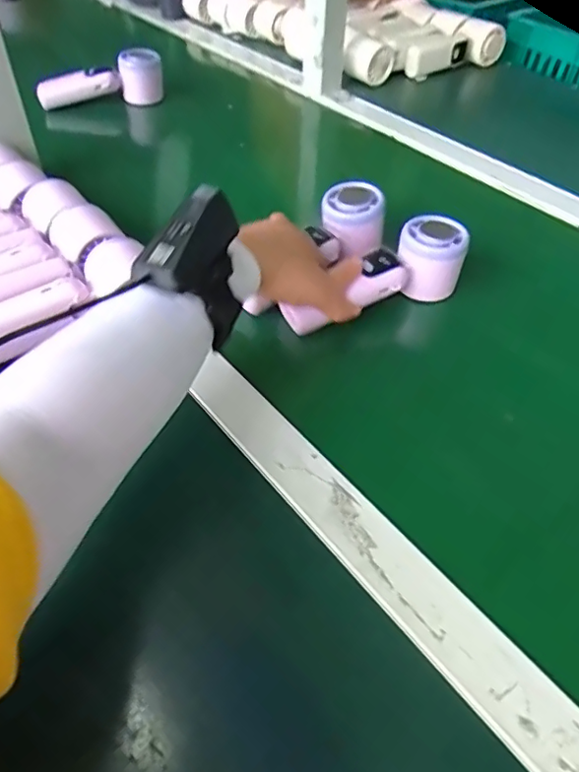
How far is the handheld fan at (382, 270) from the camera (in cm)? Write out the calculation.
Endpoints: (296, 335), (464, 226)
Real size ≈ 17.0 cm
Size in the image = √((464 - 296)² + (335 - 226)²) = 200 px
Focal length ≈ 570 px
Depth = focal length · real size / size in the image = 570 · 17.0 / 200 = 48.5 cm
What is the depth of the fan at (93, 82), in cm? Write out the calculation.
Endpoints: (38, 83), (162, 77)
Real size ≈ 16.6 cm
Size in the image = √((162 - 38)² + (83 - 77)²) = 124 px
Depth = focal length · real size / size in the image = 570 · 16.6 / 124 = 76.3 cm
